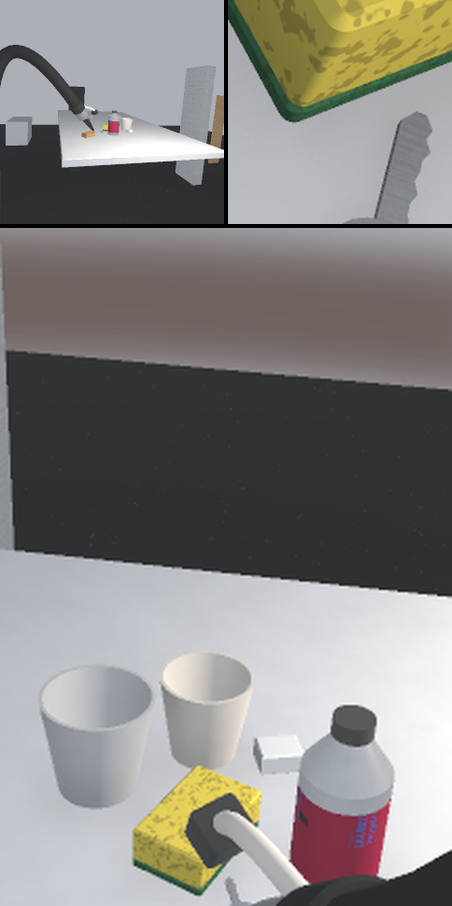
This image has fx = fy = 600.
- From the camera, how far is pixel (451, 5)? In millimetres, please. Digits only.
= 105
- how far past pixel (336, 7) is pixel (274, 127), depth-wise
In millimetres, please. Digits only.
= 27
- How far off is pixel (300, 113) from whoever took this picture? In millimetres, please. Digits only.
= 115
